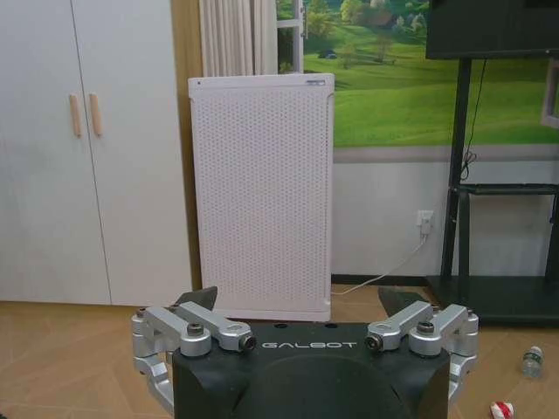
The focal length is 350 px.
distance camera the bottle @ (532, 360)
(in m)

That's 1.21 m.

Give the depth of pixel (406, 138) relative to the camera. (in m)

1.77 m from the camera.

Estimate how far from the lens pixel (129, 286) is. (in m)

It's about 1.58 m away.

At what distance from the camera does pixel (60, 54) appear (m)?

The depth is 1.37 m.

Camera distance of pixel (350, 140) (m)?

It's about 1.81 m away.

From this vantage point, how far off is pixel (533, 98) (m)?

Roughly 1.66 m.

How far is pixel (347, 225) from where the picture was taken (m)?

Estimated at 1.91 m.

